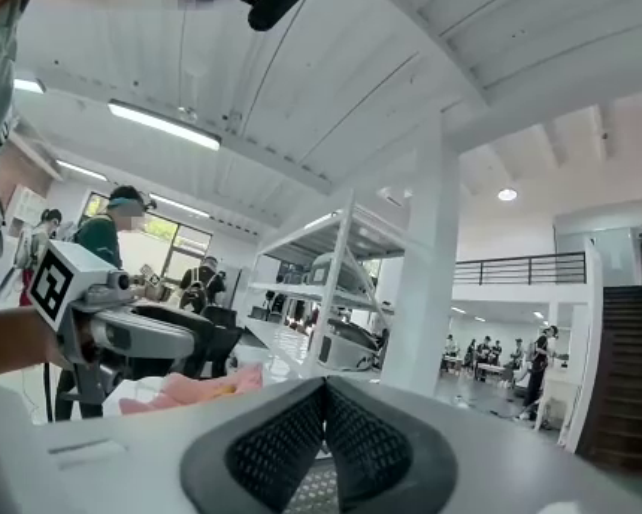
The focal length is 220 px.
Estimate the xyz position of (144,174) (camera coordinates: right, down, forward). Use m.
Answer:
(-3.049, -1.460, 3.246)

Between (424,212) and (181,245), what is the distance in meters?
4.606

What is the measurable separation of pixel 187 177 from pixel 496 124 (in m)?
3.902

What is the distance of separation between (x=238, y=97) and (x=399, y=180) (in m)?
1.595

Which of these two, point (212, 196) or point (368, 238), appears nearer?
point (368, 238)

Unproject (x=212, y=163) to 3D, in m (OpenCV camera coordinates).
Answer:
(-1.480, -1.285, 2.834)

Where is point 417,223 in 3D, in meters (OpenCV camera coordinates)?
(0.584, -0.210, 1.298)

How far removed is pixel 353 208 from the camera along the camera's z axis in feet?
3.884

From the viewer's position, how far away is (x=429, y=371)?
3.460ft

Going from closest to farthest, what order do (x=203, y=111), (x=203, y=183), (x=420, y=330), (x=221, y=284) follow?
(x=420, y=330) < (x=203, y=111) < (x=221, y=284) < (x=203, y=183)

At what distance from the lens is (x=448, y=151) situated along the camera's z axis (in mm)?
1342

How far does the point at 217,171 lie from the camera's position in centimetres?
299.0

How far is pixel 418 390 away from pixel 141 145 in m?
4.120

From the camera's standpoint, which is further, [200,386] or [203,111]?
[203,111]

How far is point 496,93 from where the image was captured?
0.986m

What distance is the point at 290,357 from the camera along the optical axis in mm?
1200

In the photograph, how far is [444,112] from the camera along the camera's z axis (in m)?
1.359

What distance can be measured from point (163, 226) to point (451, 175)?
199.80 inches

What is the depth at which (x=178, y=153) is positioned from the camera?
2685 mm

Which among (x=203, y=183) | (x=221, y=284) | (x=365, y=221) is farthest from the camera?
(x=203, y=183)

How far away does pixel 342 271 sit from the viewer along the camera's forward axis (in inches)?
49.36

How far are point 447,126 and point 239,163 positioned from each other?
241.4 centimetres

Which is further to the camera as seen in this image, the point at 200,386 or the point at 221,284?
the point at 221,284
